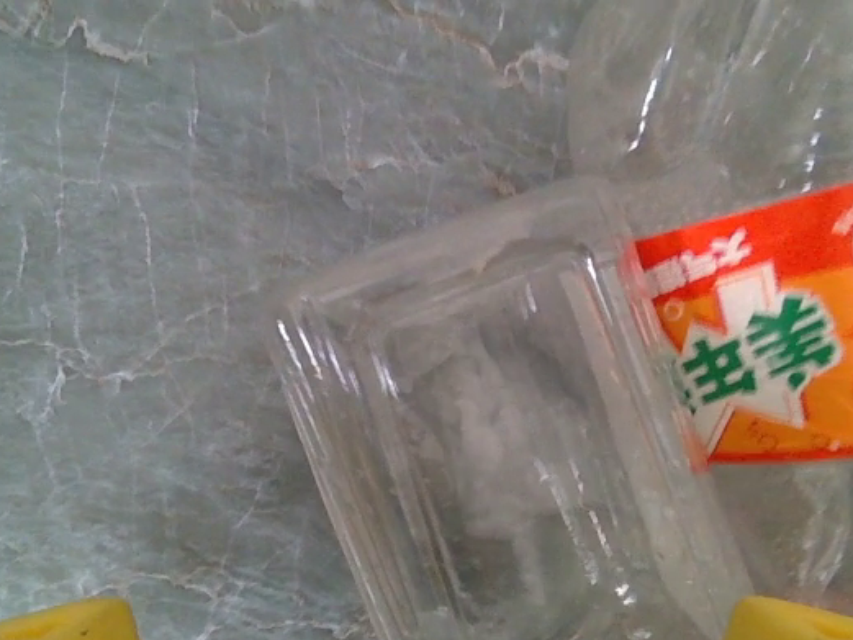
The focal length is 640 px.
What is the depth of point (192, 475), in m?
0.138
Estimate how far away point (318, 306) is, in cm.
14.0
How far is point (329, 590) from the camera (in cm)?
14.2
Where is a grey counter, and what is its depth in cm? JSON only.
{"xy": [94, 246], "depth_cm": 13.3}
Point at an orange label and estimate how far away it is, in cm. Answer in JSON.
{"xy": [798, 336], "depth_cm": 9.8}
